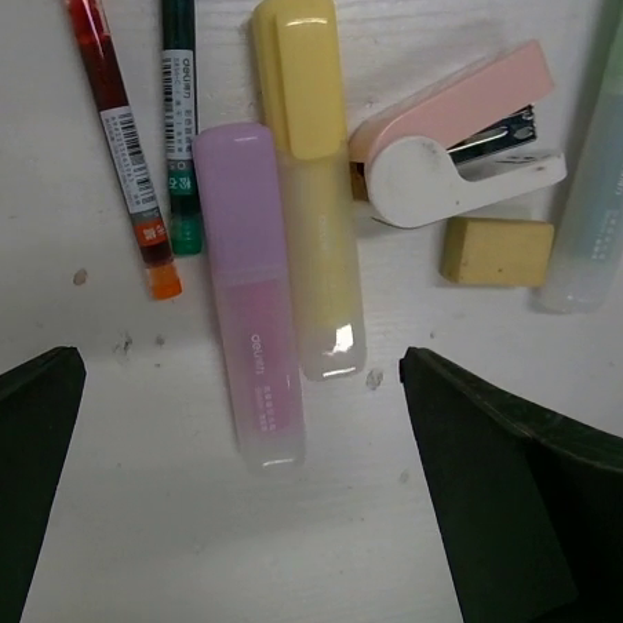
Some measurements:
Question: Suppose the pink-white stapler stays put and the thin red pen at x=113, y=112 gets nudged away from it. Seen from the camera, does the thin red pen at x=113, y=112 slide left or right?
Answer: left

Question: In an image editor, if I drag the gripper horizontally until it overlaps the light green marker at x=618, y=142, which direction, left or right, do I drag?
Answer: right

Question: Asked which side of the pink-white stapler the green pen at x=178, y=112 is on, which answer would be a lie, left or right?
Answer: right

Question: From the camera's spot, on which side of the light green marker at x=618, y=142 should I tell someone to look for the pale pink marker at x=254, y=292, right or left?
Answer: left

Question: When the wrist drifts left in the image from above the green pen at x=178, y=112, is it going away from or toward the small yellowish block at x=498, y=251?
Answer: away from

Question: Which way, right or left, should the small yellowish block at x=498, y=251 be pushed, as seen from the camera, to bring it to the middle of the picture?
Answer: left

